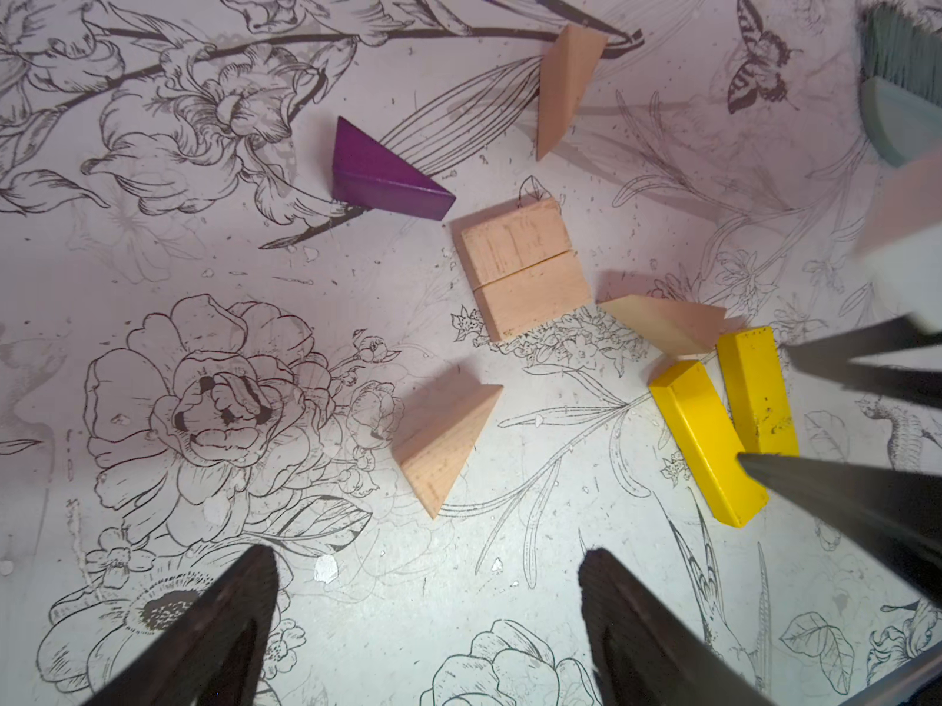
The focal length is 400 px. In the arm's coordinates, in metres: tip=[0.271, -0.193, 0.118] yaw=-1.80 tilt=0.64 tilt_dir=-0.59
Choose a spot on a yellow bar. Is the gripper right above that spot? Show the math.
Yellow bar: pixel (683, 393)
Spot straight below the gripper: (377, 482)
Offset right in the picture ≈ 0.176 m
Offset up in the picture ≈ 0.040 m
Picture right, in the arm's axes = (cos(yaw), sin(yaw)) = (cos(-1.80), sin(-1.80)) = (-0.227, -0.974)
Picture up, in the arm's axes = (-sin(yaw), cos(yaw)) = (0.974, -0.227)
Move = offset right × picture right + offset up × picture up = 0.176 × (-0.227, -0.974) + 0.040 × (0.974, -0.227) = (-0.001, -0.181) m
Target = tip + move = (0.271, -0.193) + (-0.001, -0.181) = (0.270, -0.374) m
Length of the move = √((-0.001)² + (-0.181)²) = 0.181 m
Lined up (within 0.02 m)? 0.181 ≥ 0.02, so no
